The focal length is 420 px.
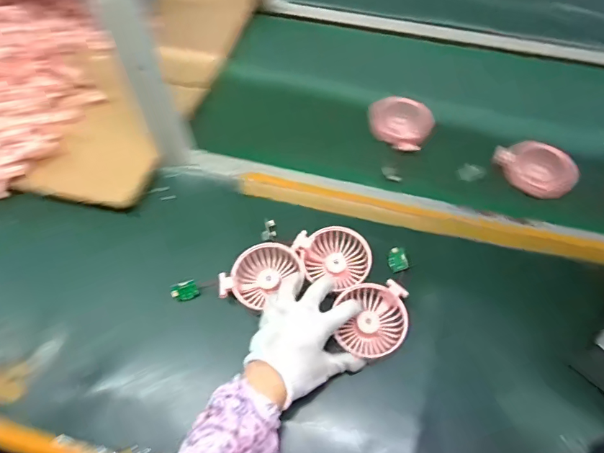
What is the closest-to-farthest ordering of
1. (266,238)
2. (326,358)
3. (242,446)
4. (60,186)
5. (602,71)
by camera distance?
(242,446) < (326,358) < (266,238) < (60,186) < (602,71)

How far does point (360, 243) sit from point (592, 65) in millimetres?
760

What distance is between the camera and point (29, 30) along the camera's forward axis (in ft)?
2.494

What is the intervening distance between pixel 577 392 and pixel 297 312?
1.078 ft

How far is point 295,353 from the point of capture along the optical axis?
0.457 metres

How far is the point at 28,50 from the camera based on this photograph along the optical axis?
0.734 metres

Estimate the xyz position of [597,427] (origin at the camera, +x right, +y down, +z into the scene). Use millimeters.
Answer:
(323, 219, 444)

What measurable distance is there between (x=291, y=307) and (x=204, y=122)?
429 mm

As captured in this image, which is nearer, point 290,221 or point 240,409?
point 240,409

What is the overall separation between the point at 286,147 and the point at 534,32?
0.896 metres

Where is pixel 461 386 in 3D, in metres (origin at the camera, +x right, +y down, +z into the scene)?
(0.197, 0.196, 0.507)

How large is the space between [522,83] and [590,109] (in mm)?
198

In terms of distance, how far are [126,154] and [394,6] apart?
1190mm

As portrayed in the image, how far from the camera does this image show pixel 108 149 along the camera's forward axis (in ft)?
2.255

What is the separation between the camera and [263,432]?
16.16 inches

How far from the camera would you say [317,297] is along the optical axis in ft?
1.585

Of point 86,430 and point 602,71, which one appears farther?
point 602,71

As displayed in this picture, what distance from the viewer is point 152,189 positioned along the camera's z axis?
25.02 inches

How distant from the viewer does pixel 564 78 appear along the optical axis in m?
0.963

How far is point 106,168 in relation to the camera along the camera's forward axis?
68.2 centimetres

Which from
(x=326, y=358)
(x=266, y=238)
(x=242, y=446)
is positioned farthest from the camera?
(x=266, y=238)

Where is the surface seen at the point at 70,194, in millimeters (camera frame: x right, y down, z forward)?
(-352, -48, 666)

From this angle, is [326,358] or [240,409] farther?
[326,358]
